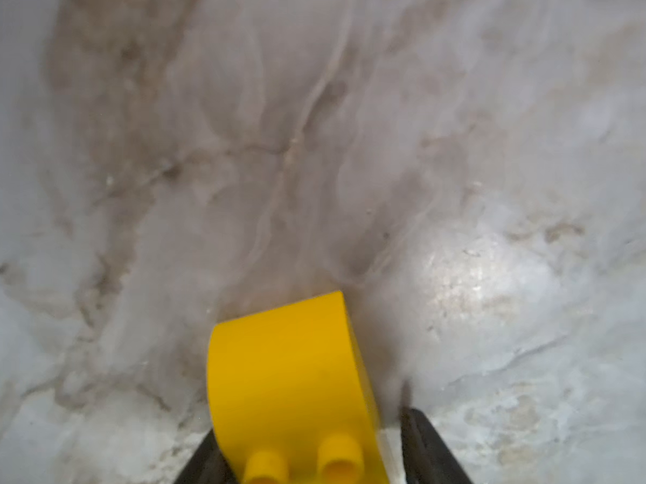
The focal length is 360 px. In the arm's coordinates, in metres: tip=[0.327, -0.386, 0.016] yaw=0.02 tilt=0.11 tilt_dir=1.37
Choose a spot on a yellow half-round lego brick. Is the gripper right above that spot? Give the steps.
Yellow half-round lego brick: pixel (287, 380)
Where the gripper would land: (324, 429)
Offset right in the picture ≈ -0.008 m
Offset up in the picture ≈ 0.027 m
Picture right, in the arm's axes = (cos(yaw), sin(yaw)) = (cos(0.02), sin(0.02)) = (1.000, 0.020)
Picture up, in the arm's axes = (-sin(yaw), cos(yaw)) = (-0.020, 1.000)
Move = offset right · picture right + offset up · picture up = -0.008 · (1.000, 0.020) + 0.027 · (-0.020, 1.000) = (-0.009, 0.027) m
New position = tip + move = (0.327, -0.386) + (-0.009, 0.027) = (0.318, -0.359) m
Distance to move = √((-0.009)² + 0.027²) = 0.028 m
Lined up (within 0.02 m)? 0.028 ≥ 0.02, so no
